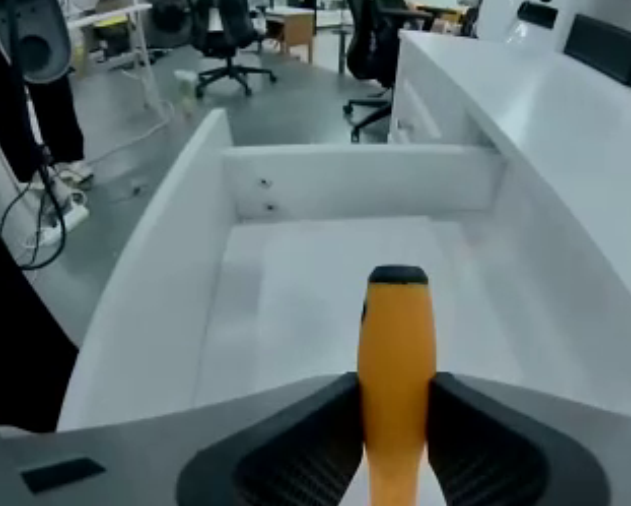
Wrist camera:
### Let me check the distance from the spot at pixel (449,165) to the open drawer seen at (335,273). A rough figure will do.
Around 15 centimetres.

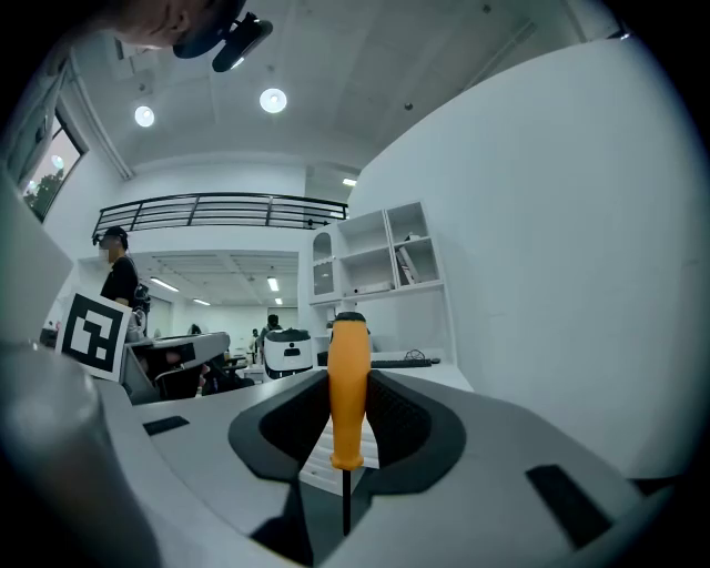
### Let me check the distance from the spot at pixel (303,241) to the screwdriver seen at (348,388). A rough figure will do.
Around 291 centimetres.

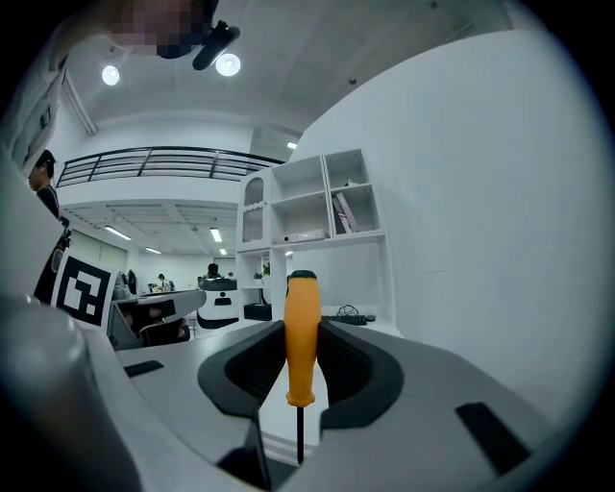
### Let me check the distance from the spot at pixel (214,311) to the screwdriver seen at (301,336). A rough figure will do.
Around 155 centimetres.

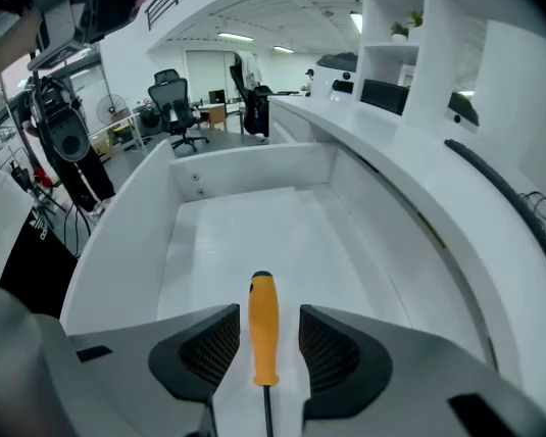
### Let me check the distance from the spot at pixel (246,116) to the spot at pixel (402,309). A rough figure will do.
Around 174 centimetres.

